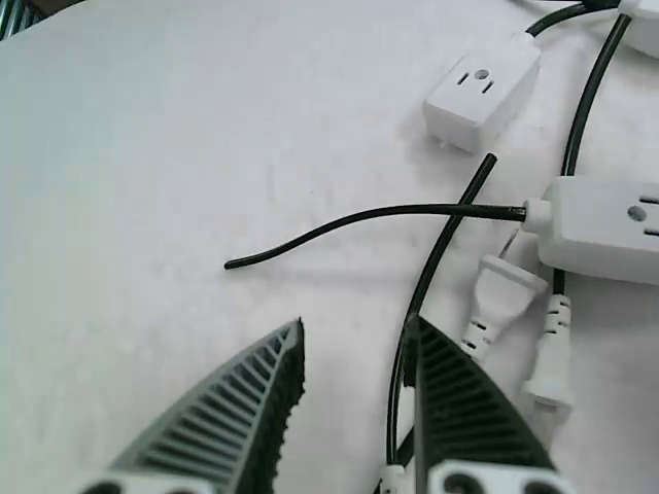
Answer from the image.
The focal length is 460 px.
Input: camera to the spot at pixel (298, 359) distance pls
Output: 4.8 inches
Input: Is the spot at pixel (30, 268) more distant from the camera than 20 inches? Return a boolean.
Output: false
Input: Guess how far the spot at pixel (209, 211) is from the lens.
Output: 10.2 inches
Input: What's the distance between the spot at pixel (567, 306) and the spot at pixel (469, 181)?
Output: 2.7 inches
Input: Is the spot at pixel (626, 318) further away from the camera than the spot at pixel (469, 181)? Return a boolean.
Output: false
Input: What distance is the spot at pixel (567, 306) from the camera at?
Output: 6.6 inches
